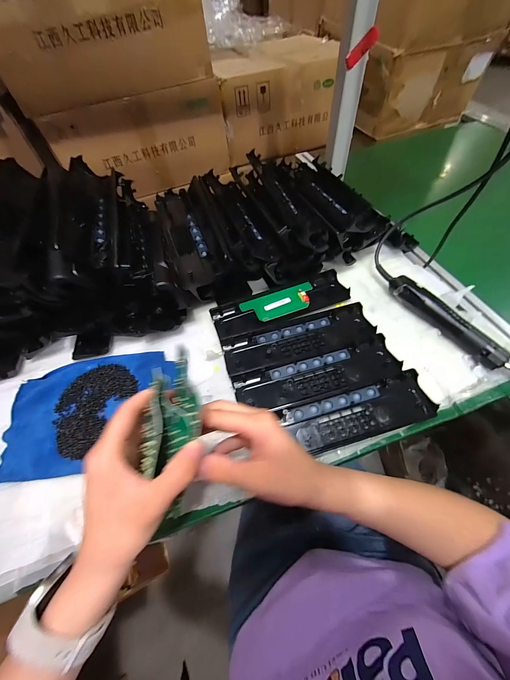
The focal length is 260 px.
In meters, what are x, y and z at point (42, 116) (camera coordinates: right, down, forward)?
(-0.589, -0.618, 0.731)

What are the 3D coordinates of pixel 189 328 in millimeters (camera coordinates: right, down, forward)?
(-117, -21, 471)

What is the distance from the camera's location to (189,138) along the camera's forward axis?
905 mm

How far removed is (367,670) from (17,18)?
1.23m

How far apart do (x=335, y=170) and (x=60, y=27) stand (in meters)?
0.74

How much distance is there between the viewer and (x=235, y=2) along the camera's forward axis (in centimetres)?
104.2

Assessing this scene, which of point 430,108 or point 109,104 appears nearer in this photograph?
point 109,104

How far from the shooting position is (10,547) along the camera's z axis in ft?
1.01

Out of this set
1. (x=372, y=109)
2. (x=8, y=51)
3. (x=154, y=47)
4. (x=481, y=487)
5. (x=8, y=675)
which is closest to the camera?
(x=8, y=675)

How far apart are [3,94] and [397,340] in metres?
1.28

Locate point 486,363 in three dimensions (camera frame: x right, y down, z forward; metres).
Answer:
(0.336, 0.034, 0.383)

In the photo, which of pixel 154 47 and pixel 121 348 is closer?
pixel 121 348

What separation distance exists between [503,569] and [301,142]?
128.2 cm

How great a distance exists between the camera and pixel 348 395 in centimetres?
37.8

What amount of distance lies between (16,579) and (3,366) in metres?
0.32

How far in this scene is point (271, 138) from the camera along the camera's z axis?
3.323 feet

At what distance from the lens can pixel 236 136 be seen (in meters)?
0.97

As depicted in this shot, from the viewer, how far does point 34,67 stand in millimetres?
659

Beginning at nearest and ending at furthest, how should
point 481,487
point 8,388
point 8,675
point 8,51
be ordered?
point 8,675
point 8,388
point 8,51
point 481,487

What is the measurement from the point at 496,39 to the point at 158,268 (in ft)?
5.40

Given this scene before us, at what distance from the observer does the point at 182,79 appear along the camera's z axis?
79.6cm

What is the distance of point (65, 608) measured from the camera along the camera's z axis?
179 millimetres

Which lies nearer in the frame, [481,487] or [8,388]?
[8,388]
